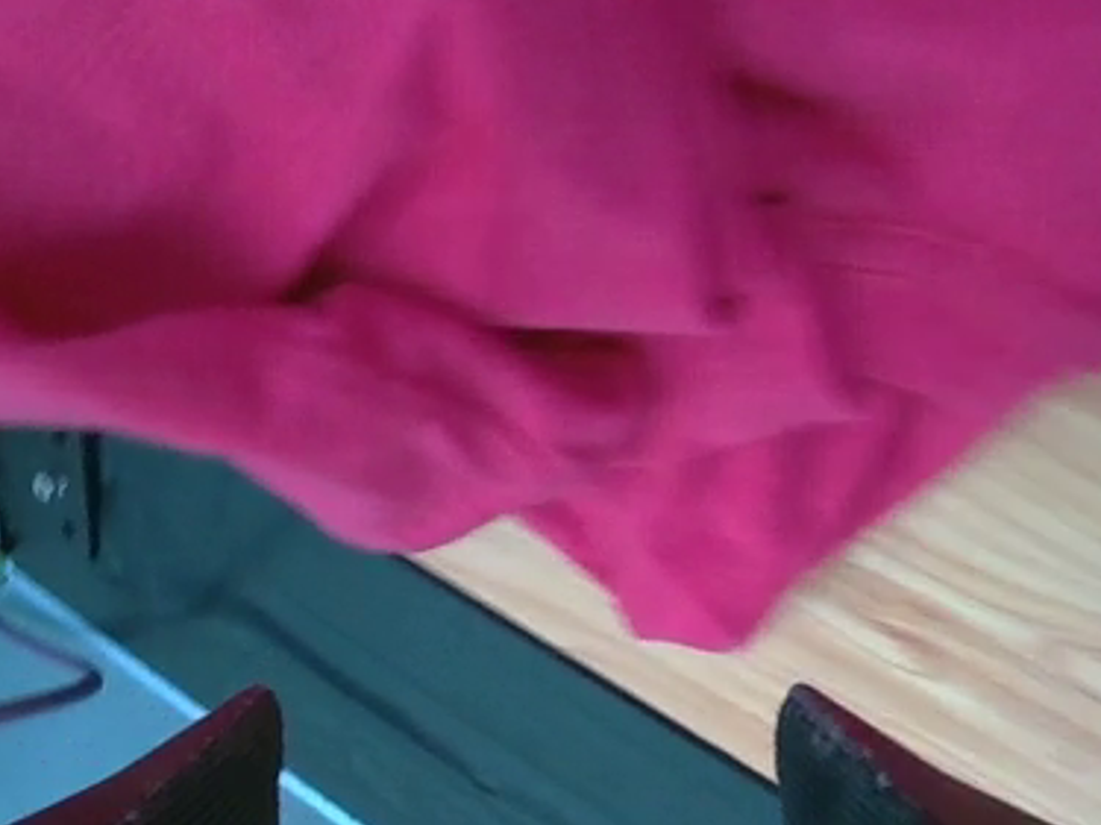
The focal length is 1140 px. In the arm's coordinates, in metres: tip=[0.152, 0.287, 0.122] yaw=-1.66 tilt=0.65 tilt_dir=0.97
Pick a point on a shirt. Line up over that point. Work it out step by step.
Shirt: at (494, 192)
Going straight down, the gripper lands at: (796, 464)
Offset right in the picture ≈ -0.035 m
Offset up in the picture ≈ 0.054 m
Picture right, in the arm's axes = (cos(yaw), sin(yaw)) = (cos(-1.66), sin(-1.66)) = (-0.089, -0.996)
Picture up, in the arm's axes = (-sin(yaw), cos(yaw)) = (0.996, -0.089)
Move = offset right × picture right + offset up × picture up = -0.035 × (-0.089, -0.996) + 0.054 × (0.996, -0.089) = (0.057, 0.030) m
New position = tip + move = (0.152, 0.287) + (0.057, 0.030) = (0.209, 0.317) m
Length of the move = √(0.057² + 0.030²) = 0.064 m
Lined up before the move (within 0.02 m)? 0.064 ≥ 0.02, so no
